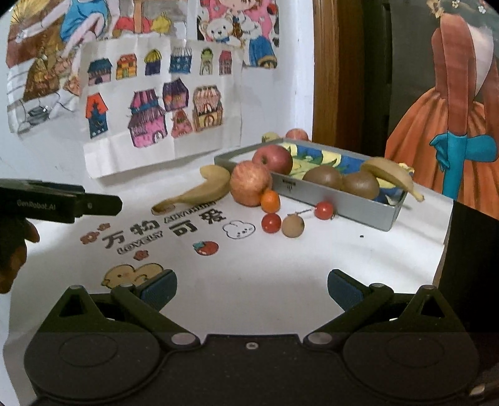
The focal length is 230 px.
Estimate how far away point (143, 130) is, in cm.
39.5
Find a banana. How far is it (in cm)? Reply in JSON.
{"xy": [383, 168], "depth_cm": 30.7}
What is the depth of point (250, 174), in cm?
32.0
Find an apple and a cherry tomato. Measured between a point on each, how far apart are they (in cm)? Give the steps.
Apple: at (273, 155), depth ≈ 37.8 cm
Cherry tomato: at (271, 221), depth ≈ 28.5 cm
Gap across the image ≈ 10.7 cm
Depth gap = 37.8 − 28.5 = 9.3 cm
Straight-line distance = √(gap across the image² + depth gap²) = √(10.7² + 9.3²) = 14.2 cm
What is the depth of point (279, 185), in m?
0.370
